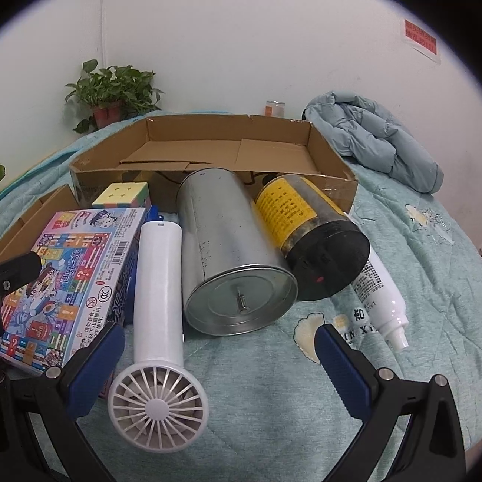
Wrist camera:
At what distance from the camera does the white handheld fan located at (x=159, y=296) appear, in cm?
Roughly 15.4 cm from the viewpoint.

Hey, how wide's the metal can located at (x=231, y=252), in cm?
I'd put it at 7.4 cm.

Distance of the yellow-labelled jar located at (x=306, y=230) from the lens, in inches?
Looks like 7.1 in.

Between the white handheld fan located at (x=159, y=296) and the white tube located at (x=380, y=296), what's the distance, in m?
Just about 0.199 m.

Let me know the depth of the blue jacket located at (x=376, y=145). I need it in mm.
It's roughly 472 mm from the lens.

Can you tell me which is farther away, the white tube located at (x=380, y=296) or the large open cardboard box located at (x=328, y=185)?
The farther one is the large open cardboard box.

